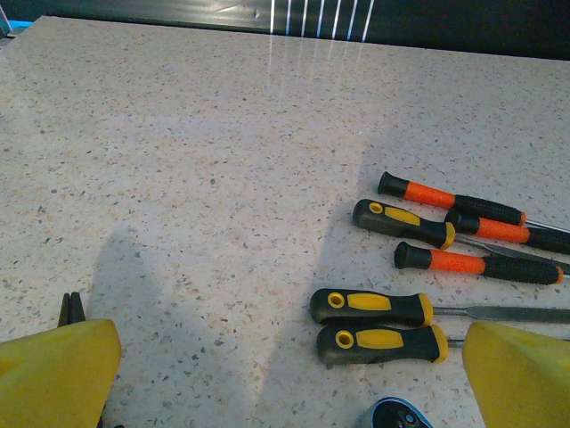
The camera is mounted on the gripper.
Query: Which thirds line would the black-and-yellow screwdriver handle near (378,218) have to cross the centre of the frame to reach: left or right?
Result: Left
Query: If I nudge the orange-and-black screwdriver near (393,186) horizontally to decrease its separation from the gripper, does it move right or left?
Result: Left
